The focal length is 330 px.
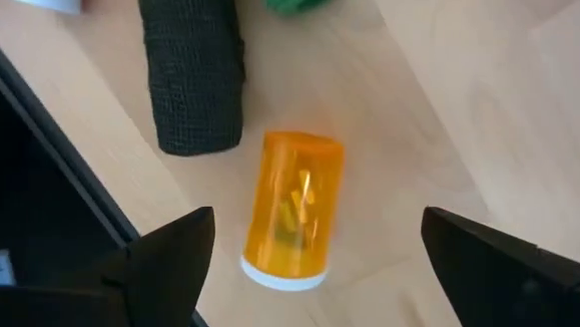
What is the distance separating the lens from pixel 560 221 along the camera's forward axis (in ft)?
0.559

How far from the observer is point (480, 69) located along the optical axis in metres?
0.155

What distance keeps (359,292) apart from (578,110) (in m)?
0.148

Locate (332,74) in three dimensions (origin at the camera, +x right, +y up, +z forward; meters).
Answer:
(0.021, 0.045, 0.165)

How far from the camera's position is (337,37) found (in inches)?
6.29

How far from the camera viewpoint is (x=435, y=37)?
6.06 inches

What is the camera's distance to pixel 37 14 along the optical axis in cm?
17.7

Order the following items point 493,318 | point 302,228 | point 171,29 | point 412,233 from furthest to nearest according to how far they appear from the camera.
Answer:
point 412,233 > point 302,228 > point 171,29 > point 493,318

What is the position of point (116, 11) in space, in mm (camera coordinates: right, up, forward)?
(-92, 81, 171)

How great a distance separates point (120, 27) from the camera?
0.173 m

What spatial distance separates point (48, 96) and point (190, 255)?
0.561 ft

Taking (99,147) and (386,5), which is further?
(99,147)

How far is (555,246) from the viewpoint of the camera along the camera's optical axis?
0.573 feet

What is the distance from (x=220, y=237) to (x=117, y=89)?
106 mm

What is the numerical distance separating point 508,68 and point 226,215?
0.167 metres

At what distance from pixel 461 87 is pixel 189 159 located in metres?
0.150

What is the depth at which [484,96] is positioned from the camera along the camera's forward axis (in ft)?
0.519

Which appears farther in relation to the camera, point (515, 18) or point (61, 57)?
point (61, 57)

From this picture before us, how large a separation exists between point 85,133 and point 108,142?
16 millimetres

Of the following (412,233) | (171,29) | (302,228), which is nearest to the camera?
(171,29)

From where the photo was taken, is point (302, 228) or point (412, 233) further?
point (412, 233)

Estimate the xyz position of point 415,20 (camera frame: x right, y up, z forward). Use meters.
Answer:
(0.059, 0.067, 0.153)

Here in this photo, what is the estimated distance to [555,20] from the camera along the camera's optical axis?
145mm
